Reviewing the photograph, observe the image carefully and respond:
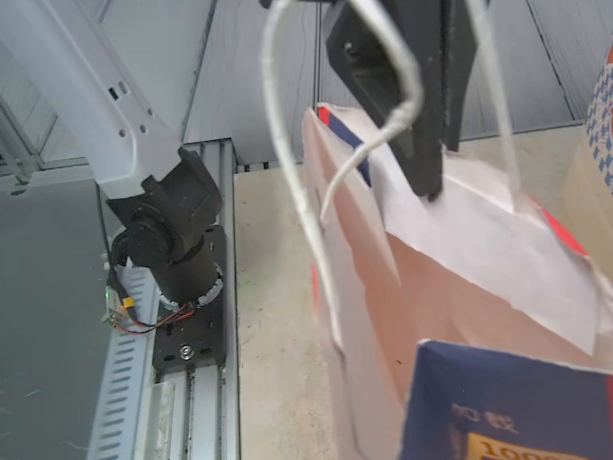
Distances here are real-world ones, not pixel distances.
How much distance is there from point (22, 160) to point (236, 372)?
47.6 centimetres

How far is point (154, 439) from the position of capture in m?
0.40

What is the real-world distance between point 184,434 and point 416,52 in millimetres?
363

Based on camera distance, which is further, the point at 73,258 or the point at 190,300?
the point at 73,258

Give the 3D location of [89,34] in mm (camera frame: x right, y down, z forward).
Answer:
(-148, -124, 361)

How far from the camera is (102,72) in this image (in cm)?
36.8

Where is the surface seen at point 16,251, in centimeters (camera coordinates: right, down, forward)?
(-34.5, 3.0, 60.1)

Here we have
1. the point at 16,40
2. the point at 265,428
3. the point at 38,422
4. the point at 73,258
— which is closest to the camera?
the point at 16,40

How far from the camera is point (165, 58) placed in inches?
25.73

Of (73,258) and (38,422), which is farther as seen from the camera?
(73,258)

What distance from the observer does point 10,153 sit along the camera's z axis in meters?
0.70

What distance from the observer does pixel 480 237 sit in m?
0.17

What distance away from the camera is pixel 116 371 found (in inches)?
17.95

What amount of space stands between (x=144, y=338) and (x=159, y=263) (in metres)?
0.09

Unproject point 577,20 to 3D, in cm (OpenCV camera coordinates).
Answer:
(40.2, -28.5, 63.8)

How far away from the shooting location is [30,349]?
48.9 cm

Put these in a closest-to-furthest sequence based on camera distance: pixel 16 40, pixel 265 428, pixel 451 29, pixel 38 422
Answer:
1. pixel 451 29
2. pixel 16 40
3. pixel 265 428
4. pixel 38 422

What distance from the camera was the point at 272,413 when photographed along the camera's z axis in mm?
397

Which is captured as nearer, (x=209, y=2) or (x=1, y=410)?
(x=1, y=410)

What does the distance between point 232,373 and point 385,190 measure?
11.46 inches

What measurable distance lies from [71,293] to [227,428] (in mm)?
257

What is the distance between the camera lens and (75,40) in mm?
354

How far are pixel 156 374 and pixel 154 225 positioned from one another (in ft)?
0.46
